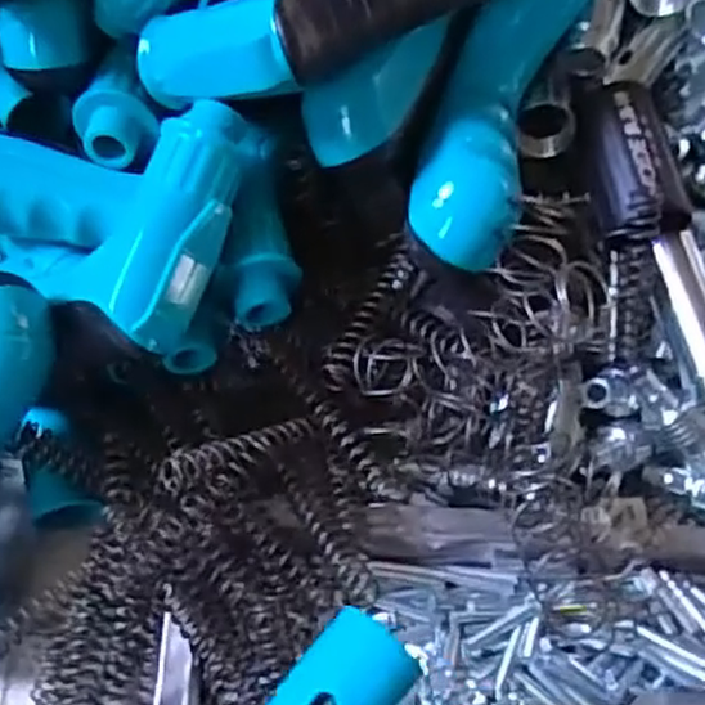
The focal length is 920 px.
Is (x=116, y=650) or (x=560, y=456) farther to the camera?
(x=560, y=456)

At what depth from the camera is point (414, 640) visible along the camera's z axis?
1.098 feet

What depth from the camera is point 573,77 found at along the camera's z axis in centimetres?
39.6

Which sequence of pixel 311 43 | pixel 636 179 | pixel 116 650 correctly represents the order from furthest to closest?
pixel 636 179 → pixel 116 650 → pixel 311 43

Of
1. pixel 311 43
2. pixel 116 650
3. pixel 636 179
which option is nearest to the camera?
pixel 311 43

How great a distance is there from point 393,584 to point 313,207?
0.15 m

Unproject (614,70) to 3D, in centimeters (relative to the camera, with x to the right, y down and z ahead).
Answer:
(10.7, -11.5, 39.6)

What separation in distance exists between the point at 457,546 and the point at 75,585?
0.479 ft

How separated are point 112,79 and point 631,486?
0.27 metres

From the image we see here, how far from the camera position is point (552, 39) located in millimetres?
374

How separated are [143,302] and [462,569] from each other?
156mm

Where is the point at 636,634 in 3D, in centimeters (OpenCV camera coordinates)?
(10.4, 10.4, 33.9)

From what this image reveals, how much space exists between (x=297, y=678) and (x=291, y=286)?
140 mm

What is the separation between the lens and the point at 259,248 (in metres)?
0.33

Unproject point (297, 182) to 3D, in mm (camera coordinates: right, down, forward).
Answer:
(-21, -65, 357)

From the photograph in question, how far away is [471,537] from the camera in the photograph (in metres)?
0.35

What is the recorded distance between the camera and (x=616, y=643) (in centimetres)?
33.8

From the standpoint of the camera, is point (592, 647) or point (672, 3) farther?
point (672, 3)

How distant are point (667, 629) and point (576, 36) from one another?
23.3cm

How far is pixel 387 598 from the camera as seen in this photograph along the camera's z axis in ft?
1.12

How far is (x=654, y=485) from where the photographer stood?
15.54 inches

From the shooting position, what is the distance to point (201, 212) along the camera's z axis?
300mm
